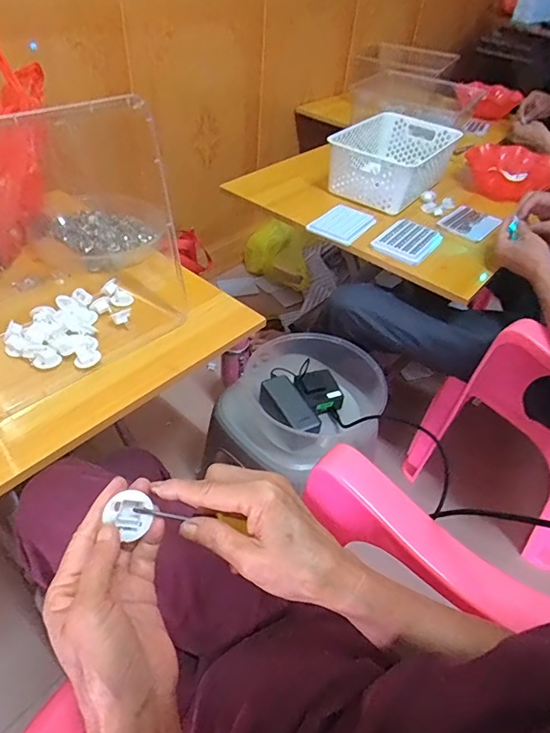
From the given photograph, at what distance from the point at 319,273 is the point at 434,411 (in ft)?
2.494

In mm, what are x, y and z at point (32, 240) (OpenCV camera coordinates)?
(-417, -217, 787)

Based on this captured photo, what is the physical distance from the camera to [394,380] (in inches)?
53.71

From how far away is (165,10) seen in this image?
1.062 meters

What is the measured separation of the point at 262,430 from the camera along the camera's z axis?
801 millimetres

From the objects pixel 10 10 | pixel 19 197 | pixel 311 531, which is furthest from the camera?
pixel 10 10

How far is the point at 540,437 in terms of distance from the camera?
2.769 ft

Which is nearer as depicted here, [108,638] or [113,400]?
[108,638]

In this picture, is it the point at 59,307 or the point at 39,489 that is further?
the point at 59,307

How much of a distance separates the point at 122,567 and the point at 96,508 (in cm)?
4.8

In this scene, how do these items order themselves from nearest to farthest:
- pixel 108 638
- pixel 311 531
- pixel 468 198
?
pixel 108 638 → pixel 311 531 → pixel 468 198

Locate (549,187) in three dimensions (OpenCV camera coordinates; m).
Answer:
(0.664, -0.434, 1.106)

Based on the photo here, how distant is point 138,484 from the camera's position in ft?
1.087

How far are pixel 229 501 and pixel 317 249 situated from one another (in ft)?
4.521

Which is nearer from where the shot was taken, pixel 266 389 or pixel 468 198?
pixel 266 389

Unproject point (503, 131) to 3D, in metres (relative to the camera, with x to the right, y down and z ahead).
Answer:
(0.761, -0.783, 1.524)

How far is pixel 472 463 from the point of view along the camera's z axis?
4.207 feet

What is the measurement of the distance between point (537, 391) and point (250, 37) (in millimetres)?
1140

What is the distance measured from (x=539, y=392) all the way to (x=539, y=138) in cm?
94.9

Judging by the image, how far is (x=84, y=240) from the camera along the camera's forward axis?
2.707 ft

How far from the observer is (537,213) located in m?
0.893

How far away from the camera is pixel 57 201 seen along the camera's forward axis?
0.971 metres

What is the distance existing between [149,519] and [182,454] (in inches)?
34.70
